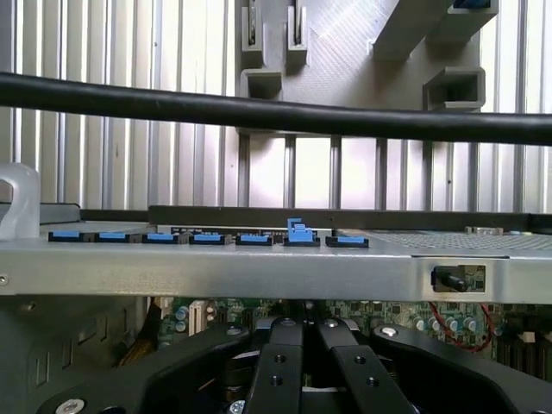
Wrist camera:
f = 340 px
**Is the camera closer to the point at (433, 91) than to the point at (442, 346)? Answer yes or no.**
no

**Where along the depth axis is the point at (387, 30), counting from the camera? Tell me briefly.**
0.25 m.

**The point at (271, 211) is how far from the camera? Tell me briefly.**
0.28 m, roughly.

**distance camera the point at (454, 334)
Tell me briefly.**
0.27 m or so.

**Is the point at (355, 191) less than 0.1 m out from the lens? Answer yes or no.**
no

